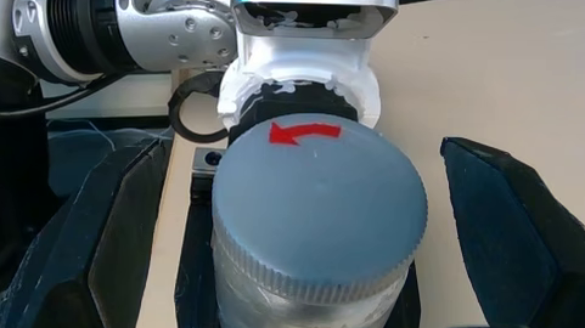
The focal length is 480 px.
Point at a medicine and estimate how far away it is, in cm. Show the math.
Pixel: (319, 201)
Edges: (214, 235), (422, 235)
Size in the image = 422 - 214 = 208 px
True size ~ 4.6 cm
Distance = focal length * true size / size in the image = 480 * 4.6 / 208 = 10.6 cm
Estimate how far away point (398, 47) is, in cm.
46.5
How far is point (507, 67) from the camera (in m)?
0.44
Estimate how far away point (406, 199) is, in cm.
11.1
